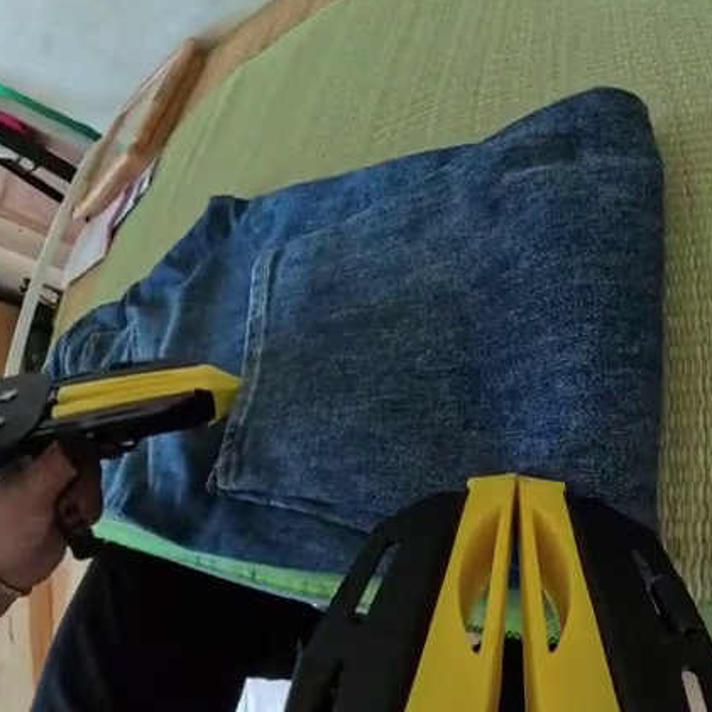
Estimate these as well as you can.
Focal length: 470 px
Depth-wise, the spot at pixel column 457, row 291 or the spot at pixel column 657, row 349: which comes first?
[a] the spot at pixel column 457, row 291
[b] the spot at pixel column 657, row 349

[b] the spot at pixel column 657, row 349

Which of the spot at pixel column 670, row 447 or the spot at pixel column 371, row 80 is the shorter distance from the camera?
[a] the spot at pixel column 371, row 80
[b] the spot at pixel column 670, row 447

[b] the spot at pixel column 670, row 447

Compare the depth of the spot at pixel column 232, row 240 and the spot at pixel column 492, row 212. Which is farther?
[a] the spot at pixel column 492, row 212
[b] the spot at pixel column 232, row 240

[b] the spot at pixel column 232, row 240

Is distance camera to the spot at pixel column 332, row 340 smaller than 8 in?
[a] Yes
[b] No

[b] No

